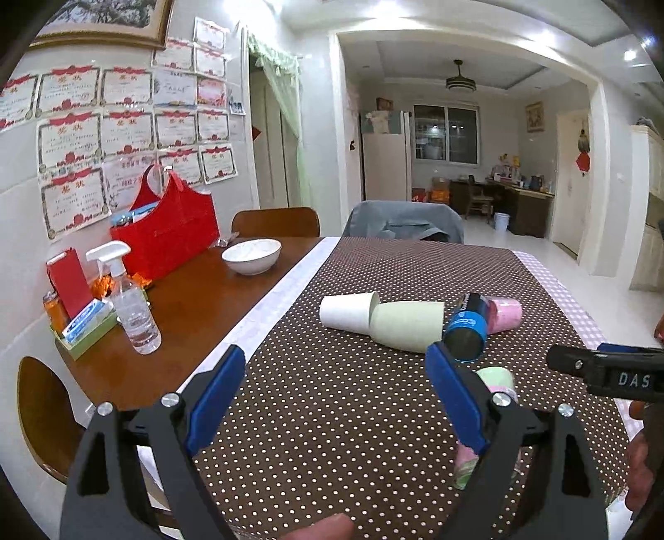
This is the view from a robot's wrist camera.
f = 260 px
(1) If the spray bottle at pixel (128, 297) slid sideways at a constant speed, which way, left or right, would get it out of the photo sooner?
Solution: left
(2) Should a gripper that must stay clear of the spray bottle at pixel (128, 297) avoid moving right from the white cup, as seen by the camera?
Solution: no
